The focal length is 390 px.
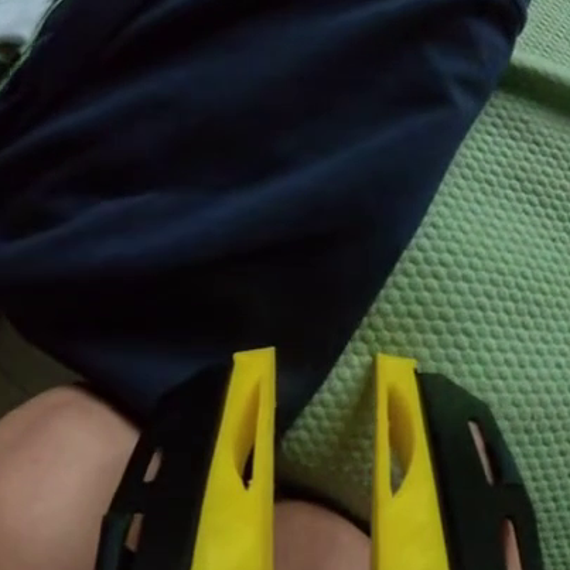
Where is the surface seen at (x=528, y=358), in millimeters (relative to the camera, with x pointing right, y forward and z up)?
(113, 160, -30)

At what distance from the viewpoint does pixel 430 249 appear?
175mm

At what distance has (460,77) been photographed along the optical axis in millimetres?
176

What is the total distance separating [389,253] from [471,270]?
4.0cm

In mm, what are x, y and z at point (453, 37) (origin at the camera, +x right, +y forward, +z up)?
(80, 173, 130)

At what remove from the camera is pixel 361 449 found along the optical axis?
6.23 inches

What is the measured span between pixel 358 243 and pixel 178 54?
0.134 m

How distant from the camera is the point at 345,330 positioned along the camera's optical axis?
17.3cm

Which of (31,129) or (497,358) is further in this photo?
(31,129)

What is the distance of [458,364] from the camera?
161 mm

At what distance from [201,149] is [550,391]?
0.652 feet

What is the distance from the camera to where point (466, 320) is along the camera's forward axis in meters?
0.166

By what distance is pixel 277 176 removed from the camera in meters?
0.174

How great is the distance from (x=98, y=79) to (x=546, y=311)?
25.7 centimetres

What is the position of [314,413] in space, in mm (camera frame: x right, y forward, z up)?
(13, 165, -56)

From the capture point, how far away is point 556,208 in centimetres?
18.1

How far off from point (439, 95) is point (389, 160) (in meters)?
0.047

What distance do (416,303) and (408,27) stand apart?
0.454 ft

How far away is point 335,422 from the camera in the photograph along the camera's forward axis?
16.3 centimetres
